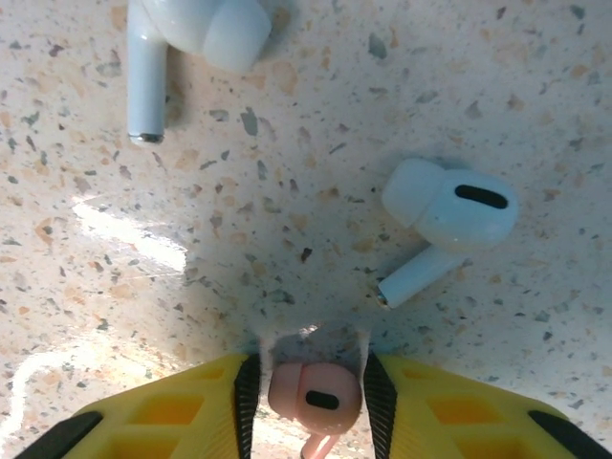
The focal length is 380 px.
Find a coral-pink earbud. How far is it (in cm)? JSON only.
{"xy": [317, 394], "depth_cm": 8.3}
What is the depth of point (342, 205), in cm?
7.6
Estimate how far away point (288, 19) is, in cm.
6.4
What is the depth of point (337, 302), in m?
0.085
